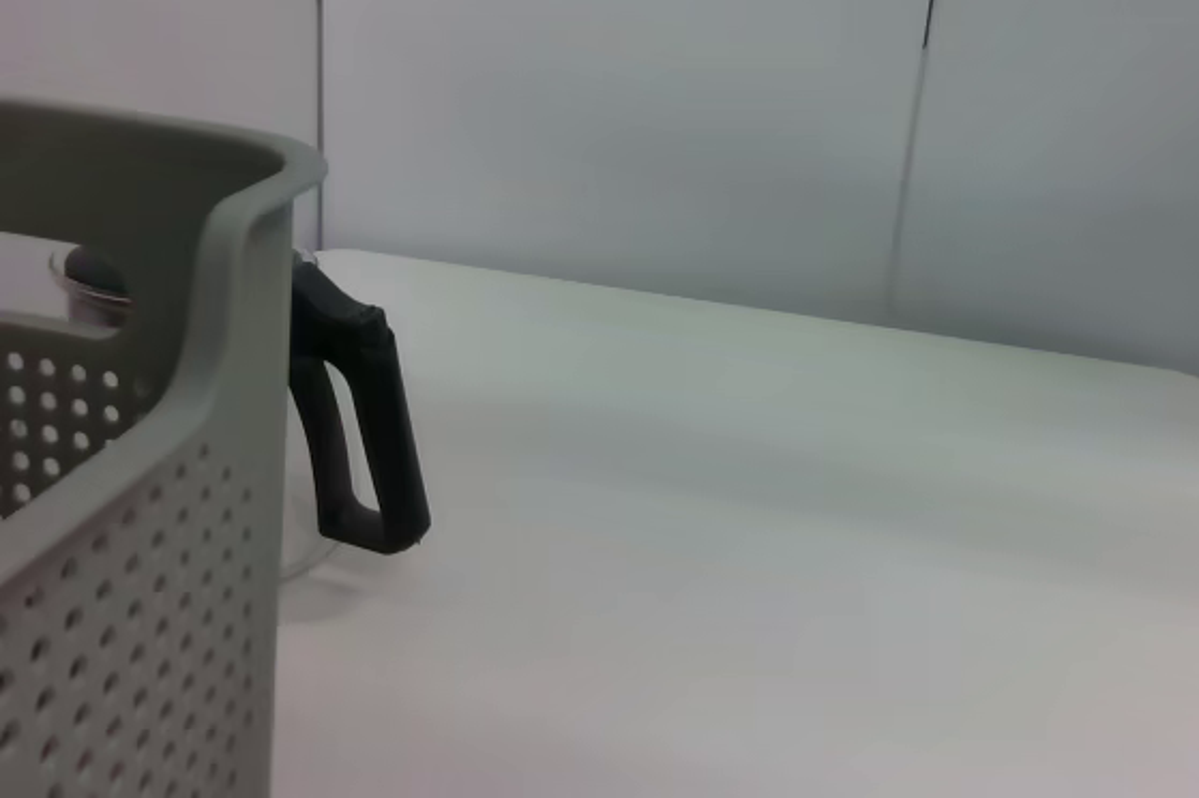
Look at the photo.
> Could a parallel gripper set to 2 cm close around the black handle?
No.
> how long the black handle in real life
10.4 cm.
